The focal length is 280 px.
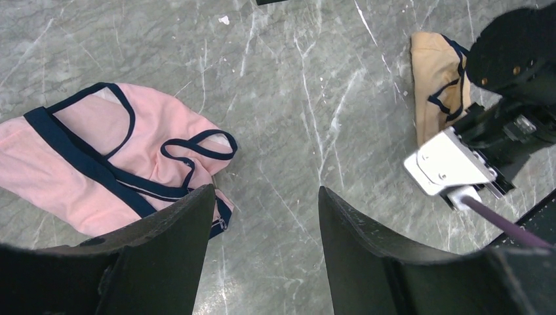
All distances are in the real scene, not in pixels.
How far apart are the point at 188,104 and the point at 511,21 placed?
0.289 meters

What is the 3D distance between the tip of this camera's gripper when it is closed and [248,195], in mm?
179

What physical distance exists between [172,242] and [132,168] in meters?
0.217

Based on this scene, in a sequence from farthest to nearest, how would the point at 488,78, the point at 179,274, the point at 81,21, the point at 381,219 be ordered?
the point at 381,219
the point at 81,21
the point at 488,78
the point at 179,274

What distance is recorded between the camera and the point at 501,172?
0.860 ft

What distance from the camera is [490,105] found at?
1.431ft

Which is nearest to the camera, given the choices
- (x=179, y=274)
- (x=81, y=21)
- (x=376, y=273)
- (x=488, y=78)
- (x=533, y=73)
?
(x=376, y=273)

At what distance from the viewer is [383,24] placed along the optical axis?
393 mm

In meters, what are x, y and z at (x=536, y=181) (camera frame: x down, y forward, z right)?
(0.035, 0.449, 0.414)

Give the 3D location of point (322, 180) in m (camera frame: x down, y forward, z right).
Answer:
(0.026, 0.350, 0.055)

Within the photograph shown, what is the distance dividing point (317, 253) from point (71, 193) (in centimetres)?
26.6

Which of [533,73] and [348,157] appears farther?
[348,157]

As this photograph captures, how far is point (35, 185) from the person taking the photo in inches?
9.94

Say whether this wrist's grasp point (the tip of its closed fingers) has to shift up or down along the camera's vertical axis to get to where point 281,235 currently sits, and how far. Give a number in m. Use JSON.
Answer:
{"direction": "down", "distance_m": 0.071}

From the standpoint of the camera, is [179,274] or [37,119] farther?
[37,119]

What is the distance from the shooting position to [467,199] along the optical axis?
8.83 inches

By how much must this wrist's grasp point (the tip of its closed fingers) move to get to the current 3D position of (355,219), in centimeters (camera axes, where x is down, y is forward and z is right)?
(0.3, -5.1, 3.3)

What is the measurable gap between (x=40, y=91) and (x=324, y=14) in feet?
1.097

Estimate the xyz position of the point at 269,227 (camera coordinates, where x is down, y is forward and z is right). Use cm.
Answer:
(7.9, 32.8, -0.9)

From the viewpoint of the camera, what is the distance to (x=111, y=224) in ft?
0.881

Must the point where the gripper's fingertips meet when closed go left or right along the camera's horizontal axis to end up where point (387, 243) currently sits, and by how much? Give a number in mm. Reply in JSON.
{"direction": "right", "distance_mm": 36}

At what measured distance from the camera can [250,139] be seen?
12.99 inches

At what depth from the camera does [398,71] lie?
0.394 meters

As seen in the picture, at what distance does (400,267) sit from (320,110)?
12.51 inches

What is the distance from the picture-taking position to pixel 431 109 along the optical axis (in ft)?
1.291

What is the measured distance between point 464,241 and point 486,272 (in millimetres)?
451
